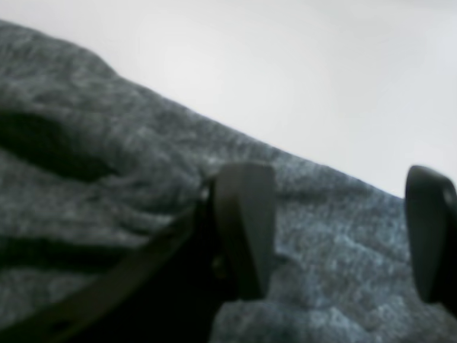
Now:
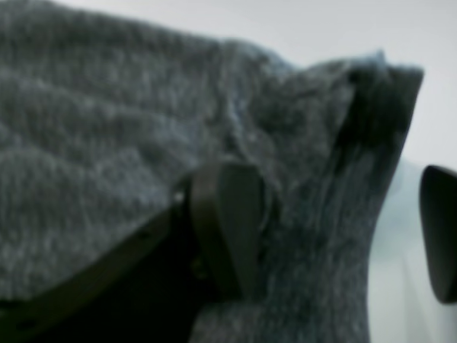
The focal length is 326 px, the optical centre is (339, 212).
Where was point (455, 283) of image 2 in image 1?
on the gripper
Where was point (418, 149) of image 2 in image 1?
out of view
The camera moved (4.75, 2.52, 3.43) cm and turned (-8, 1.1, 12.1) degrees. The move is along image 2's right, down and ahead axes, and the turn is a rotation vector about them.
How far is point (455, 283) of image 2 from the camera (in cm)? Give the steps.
Same point in image 1: it moves with the camera, so can't triangulate
Depth ≈ 8.4 cm
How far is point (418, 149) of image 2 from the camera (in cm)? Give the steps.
Same point in image 1: out of view, so can't triangulate
Depth ≈ 15.2 cm
